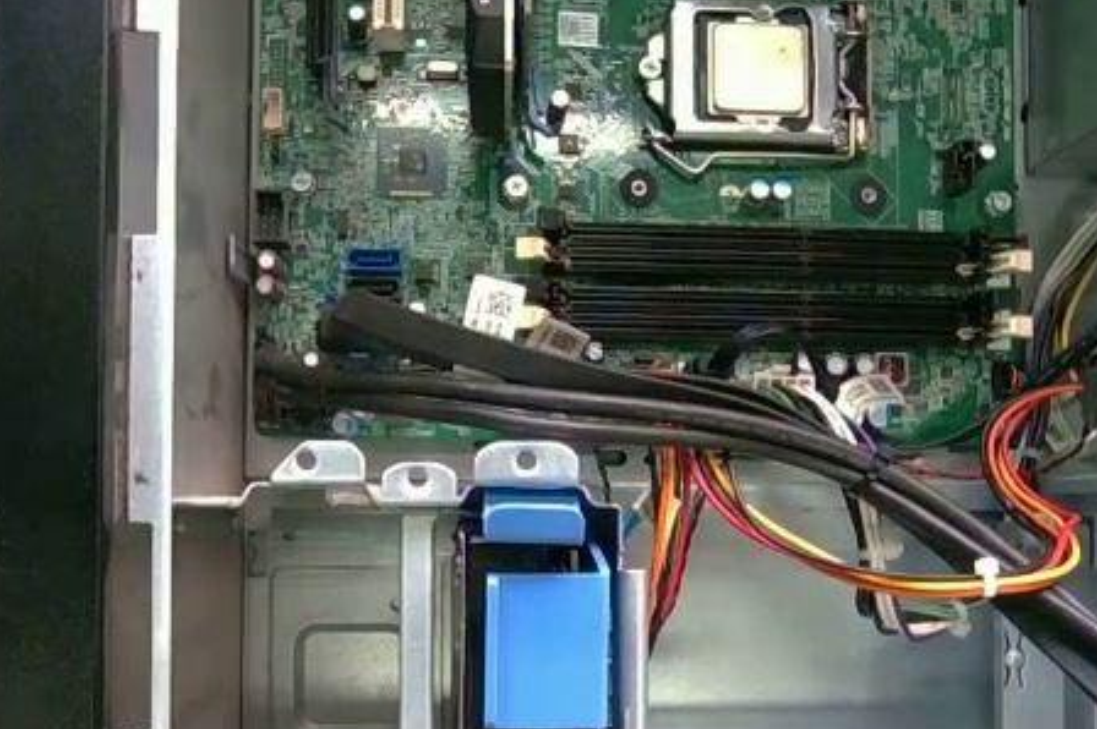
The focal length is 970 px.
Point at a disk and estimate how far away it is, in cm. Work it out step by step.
Position in the image: (547, 651)
Opposite edges: (483, 637), (610, 637)
Size in the image = 610 − 483 = 127 px
Real size ≈ 2.1 cm
Depth = focal length × real size / size in the image = 970 × 2.1 / 127 = 16.0 cm
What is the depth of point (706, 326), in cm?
29.8
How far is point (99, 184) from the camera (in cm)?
14.1
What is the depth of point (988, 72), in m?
0.32
